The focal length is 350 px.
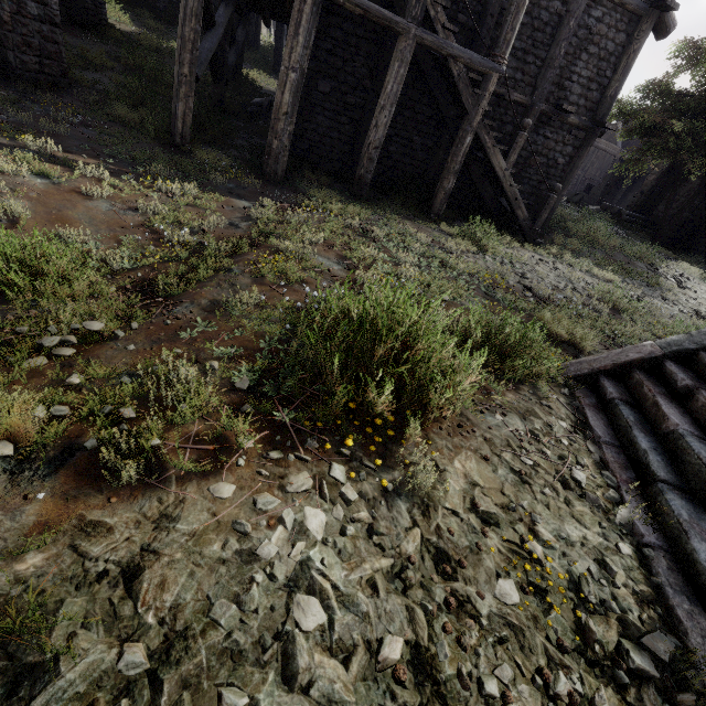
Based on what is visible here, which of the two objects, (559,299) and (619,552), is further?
(559,299)

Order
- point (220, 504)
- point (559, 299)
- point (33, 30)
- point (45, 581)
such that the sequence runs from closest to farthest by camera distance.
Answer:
point (45, 581) → point (220, 504) → point (559, 299) → point (33, 30)

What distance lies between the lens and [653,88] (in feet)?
62.1

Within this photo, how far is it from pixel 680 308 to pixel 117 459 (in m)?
13.9

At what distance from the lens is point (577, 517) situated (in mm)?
2705

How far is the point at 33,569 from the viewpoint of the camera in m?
1.56

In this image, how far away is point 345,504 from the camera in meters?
2.24

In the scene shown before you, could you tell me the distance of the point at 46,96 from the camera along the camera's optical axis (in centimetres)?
793

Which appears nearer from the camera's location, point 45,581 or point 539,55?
point 45,581

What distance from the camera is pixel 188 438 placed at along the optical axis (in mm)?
2305

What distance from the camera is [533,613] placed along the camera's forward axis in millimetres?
2025

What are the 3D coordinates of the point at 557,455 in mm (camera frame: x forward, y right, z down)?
(3254, 1886, 941)

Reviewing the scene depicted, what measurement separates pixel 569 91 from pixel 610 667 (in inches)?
574

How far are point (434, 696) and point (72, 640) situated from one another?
1559mm

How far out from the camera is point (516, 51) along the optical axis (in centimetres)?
1033

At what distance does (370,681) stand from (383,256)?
5.73 meters

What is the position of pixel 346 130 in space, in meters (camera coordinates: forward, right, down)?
(10.89, -0.19, -6.86)

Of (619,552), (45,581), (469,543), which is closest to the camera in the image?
(45,581)

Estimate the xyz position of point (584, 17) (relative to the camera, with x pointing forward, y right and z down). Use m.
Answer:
(10.14, 6.64, -9.65)

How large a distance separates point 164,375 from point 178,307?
1.30m

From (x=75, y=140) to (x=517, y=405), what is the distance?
371 inches

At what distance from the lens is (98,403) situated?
7.25 feet

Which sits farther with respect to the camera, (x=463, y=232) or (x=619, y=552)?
(x=463, y=232)
